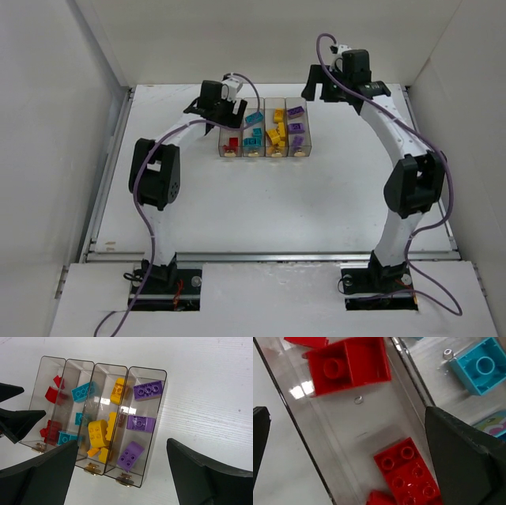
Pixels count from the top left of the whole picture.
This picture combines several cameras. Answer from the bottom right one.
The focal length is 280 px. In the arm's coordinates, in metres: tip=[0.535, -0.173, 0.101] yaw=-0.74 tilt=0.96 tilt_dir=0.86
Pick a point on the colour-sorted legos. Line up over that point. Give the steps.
Colour-sorted legos: at (346, 364)
Spot straight below the gripper: (353, 408)
Error right in the image ≈ -0.004 m
Error up in the image ≈ 0.032 m
Image right, in the arm's axes = (cos(yaw), sin(yaw)) = (cos(-0.74), sin(-0.74)) = (0.738, -0.674)
Image up, in the arm's axes = (-sin(yaw), cos(yaw)) = (0.674, 0.738)
Move = error right * image right + error up * image up = -0.004 * (0.738, -0.674) + 0.032 * (0.674, 0.738) = (0.019, 0.026) m
New position = tip + move = (0.535, -0.173) + (0.019, 0.026) = (0.554, -0.147) m
Length of the move = sqrt(0.019^2 + 0.026^2) = 0.032 m
Lined up to begin with (within 0.02 m)? 0.032 >= 0.02, so no
